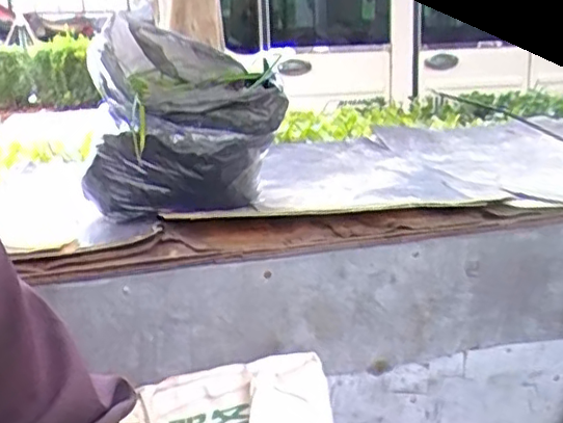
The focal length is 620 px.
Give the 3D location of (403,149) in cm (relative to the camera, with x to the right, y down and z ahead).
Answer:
(31.5, -16.1, 160.5)

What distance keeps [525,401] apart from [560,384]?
69mm

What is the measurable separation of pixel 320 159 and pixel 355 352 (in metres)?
0.688

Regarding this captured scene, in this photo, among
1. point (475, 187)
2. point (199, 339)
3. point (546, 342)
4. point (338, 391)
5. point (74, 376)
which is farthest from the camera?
point (475, 187)

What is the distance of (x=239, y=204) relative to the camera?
3.369 feet

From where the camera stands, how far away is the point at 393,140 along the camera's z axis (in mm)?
1597

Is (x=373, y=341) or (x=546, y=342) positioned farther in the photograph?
(x=546, y=342)

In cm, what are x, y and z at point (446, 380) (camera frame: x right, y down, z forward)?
(26.8, 27.6, 101.0)

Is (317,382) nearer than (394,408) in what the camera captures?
Yes

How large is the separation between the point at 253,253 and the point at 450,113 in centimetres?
192.7

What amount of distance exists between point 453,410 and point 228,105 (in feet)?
2.022

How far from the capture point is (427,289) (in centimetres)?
94.6

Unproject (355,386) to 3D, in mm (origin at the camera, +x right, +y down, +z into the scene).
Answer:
(115, 269, 955)

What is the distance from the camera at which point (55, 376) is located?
280mm

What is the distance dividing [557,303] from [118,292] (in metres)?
0.705

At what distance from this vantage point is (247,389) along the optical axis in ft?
2.736

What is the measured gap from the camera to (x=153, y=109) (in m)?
0.871

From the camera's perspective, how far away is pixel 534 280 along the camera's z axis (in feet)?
3.325

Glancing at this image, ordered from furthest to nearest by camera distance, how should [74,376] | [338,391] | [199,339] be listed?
[338,391]
[199,339]
[74,376]

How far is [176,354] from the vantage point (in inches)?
33.95

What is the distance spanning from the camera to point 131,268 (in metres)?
0.828

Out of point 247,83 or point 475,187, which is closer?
point 247,83

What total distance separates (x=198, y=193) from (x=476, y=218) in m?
0.439
